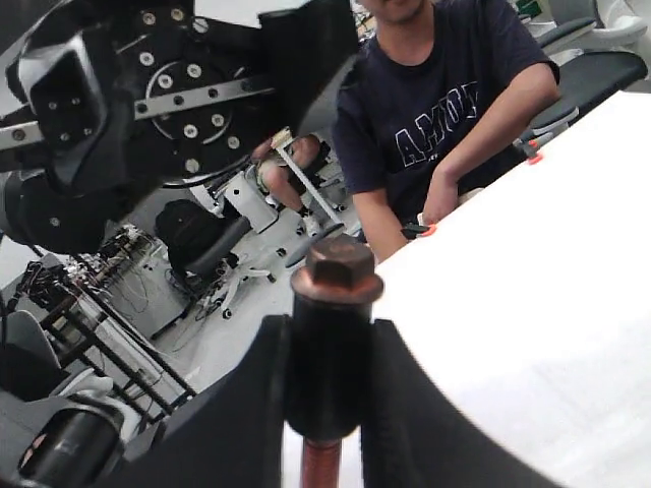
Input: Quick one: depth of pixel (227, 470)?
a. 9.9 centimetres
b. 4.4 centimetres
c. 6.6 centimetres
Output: c.
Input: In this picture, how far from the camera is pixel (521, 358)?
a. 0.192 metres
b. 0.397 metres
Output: b.
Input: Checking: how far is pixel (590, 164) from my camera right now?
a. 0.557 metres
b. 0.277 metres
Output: a.
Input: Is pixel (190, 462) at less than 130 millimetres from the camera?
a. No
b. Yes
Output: b.
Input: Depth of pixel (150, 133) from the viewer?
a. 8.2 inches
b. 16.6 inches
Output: a.
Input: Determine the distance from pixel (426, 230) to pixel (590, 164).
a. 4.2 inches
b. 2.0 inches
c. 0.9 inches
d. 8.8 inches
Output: d.
